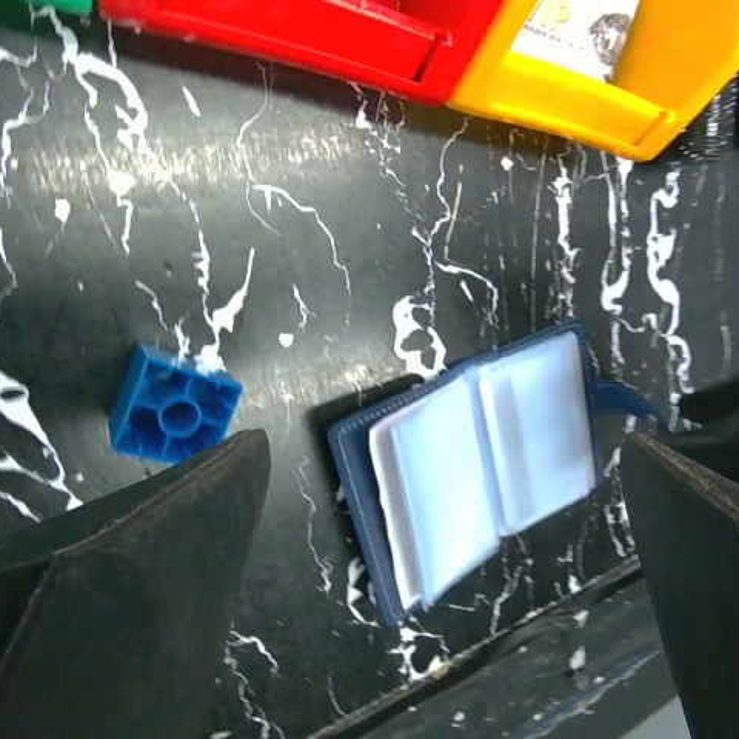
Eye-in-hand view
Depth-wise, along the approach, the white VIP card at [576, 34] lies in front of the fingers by 220 mm.
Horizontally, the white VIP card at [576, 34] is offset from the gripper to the right.
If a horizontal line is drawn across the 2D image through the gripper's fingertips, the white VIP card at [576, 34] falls above it.
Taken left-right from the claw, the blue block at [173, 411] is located 90 mm to the left.
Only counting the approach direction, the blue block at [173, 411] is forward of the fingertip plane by 36 mm.
